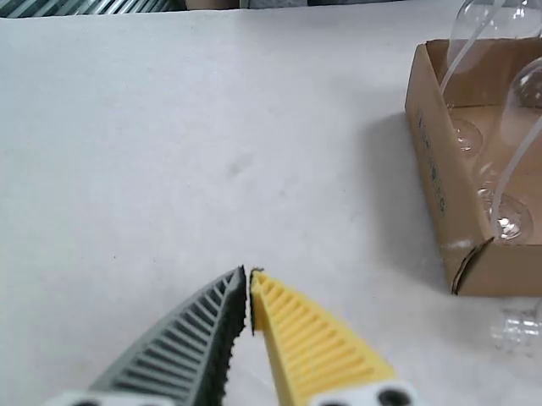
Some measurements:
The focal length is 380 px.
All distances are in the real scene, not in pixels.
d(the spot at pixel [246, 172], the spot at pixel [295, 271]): 10.6 cm
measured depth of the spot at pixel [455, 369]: 22.0 cm
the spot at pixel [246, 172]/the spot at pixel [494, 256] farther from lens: the spot at pixel [246, 172]
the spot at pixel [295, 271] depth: 26.2 cm
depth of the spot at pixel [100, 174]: 34.3 cm
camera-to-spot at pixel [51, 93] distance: 43.3 cm
